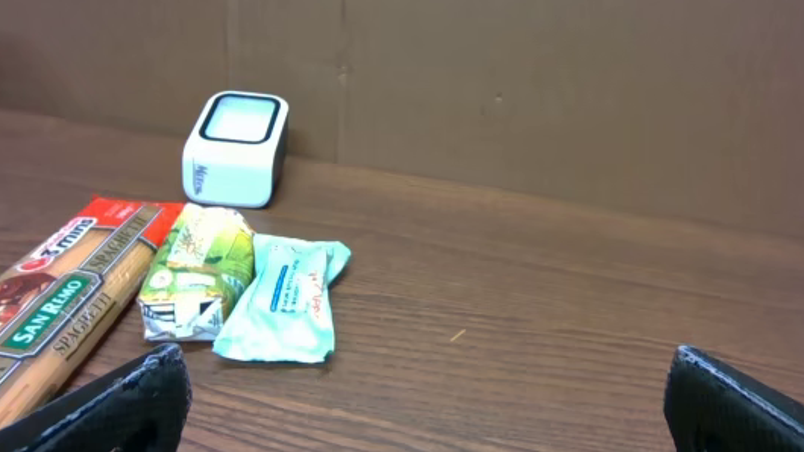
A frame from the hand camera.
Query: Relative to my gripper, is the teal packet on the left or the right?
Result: left
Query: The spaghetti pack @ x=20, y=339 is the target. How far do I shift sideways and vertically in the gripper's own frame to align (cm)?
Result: left 23.3cm, down 12.2cm
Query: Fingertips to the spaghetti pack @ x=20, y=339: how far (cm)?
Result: 30.1cm
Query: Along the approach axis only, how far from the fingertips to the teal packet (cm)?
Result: 18.8cm
